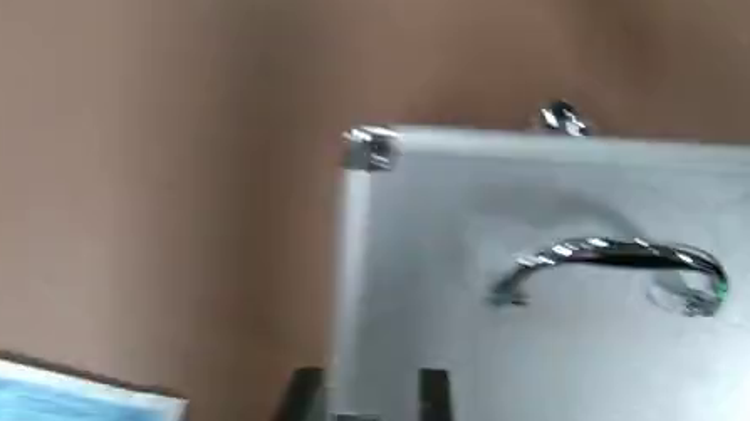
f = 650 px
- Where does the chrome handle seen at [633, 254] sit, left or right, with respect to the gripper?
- Pretty sure it's right.
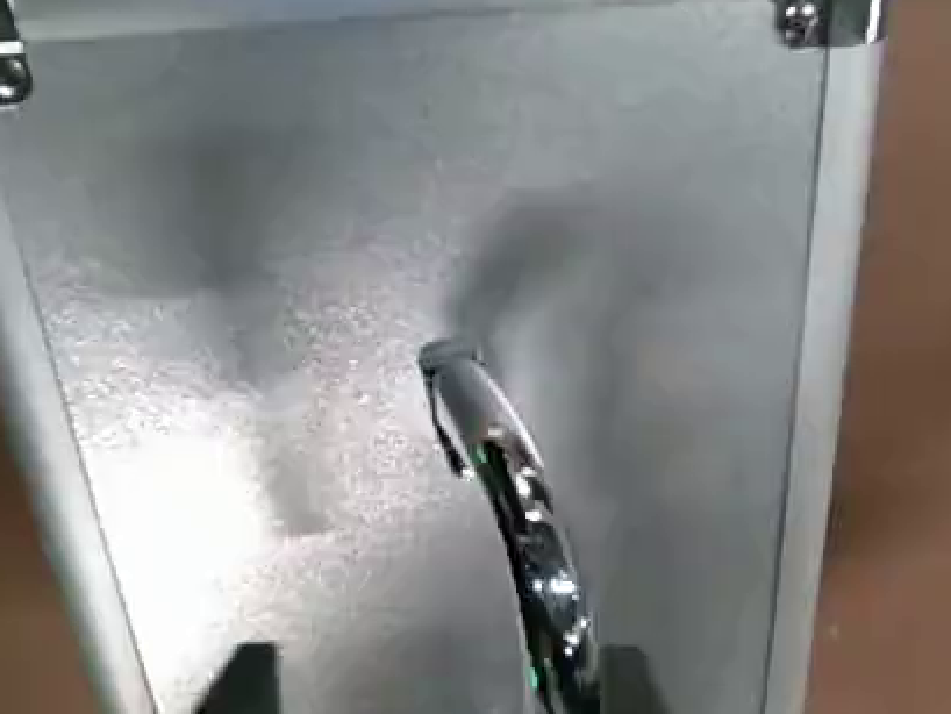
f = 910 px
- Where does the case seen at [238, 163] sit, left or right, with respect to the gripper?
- Pretty sure it's left.
